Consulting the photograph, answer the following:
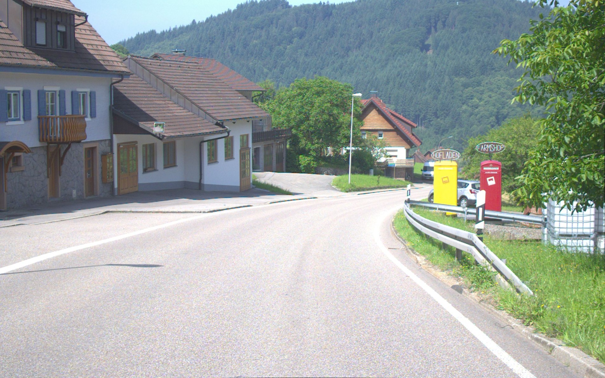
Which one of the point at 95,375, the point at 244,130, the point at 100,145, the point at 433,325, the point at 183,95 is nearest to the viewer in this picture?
the point at 95,375

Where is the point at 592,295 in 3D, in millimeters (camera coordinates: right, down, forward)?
(3125, 1172, 11552)

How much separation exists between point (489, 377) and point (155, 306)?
4.83 m

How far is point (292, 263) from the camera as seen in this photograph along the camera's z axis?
1855 cm

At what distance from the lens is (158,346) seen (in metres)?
9.29

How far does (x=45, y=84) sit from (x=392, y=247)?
24.4 meters

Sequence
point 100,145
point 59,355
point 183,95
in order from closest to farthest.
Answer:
point 59,355, point 100,145, point 183,95

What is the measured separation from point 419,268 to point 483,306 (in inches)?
216

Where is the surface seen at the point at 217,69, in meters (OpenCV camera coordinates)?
(-5.88, -8.19, 76.85)

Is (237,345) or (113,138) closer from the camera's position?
(237,345)

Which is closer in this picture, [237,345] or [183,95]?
[237,345]

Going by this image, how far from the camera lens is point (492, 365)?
872 cm

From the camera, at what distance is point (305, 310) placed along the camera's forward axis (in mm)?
11990

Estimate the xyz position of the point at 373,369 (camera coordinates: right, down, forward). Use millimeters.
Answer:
(574, 1432, 8467)

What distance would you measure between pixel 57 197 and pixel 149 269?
3016 centimetres

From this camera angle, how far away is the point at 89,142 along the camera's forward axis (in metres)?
49.2

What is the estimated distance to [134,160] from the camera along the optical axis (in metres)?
54.6

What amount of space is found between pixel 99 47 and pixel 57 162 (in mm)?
7320

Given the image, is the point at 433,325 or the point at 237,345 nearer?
the point at 237,345

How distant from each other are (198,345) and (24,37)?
3567 centimetres

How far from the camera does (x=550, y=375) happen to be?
328 inches

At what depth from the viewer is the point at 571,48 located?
13.3 meters

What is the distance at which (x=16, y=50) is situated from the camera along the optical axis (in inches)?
1616
